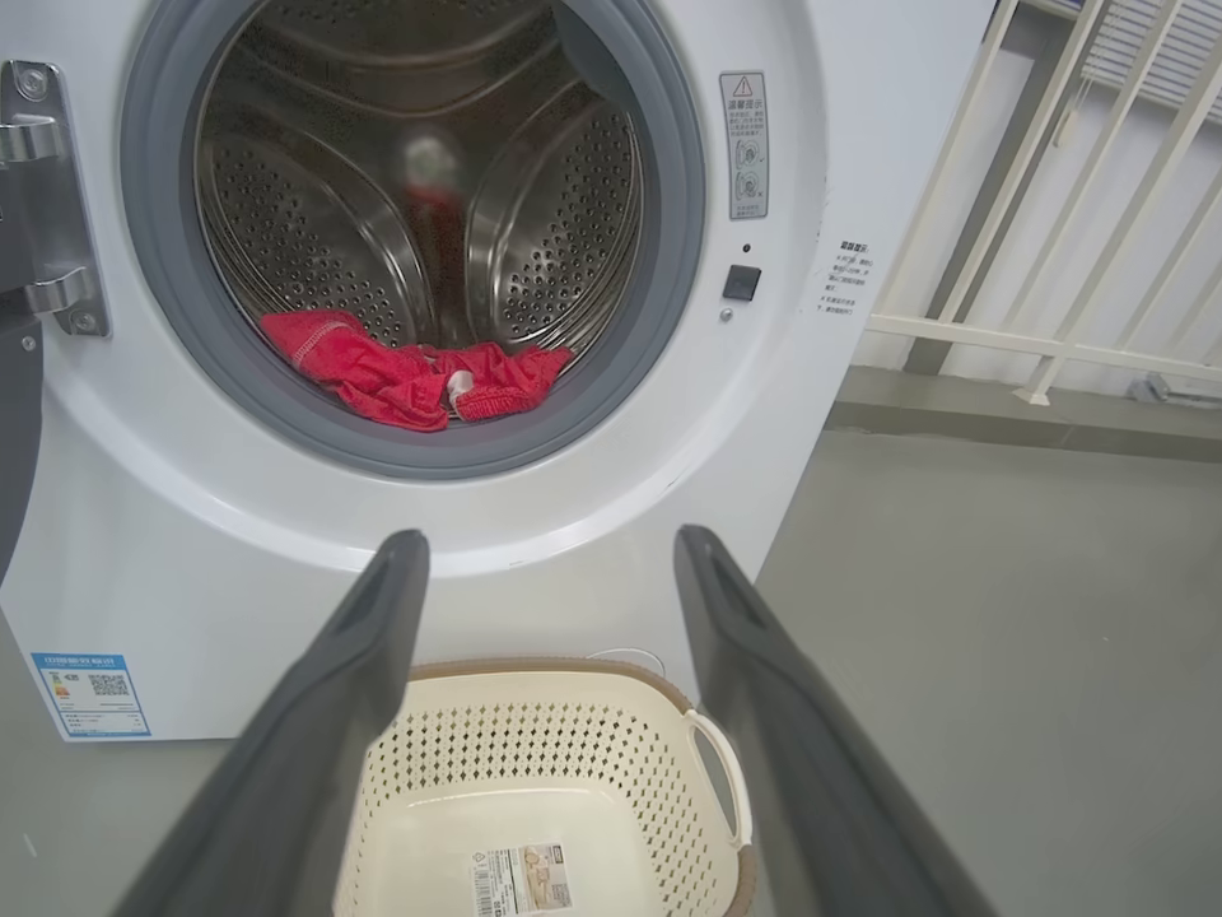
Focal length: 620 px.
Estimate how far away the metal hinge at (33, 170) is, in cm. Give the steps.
Actual size ≈ 14.4 cm
Opposite edges: (12, 60), (65, 331)
Size in the image = √((65 - 12)² + (331 - 60)²) = 276 px
Distance = focal length × actual size / size in the image = 620 × 14.4 / 276 = 32.3 cm
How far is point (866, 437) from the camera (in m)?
1.319
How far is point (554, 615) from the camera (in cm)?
53.5
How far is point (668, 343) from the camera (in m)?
0.439
